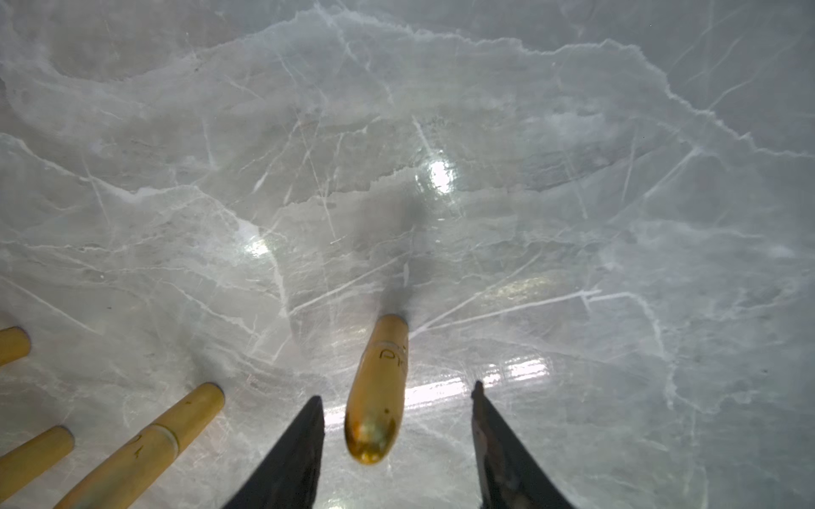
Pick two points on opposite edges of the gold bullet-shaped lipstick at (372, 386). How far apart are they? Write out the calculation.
Physical size ≈ 1.7 cm
Edges: (353, 382), (404, 395)
Size in pixels = √((404 − 353)² + (395 − 382)²) = 53 px
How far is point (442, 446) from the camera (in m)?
0.155
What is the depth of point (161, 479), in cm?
17.2
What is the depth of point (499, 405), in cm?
15.0
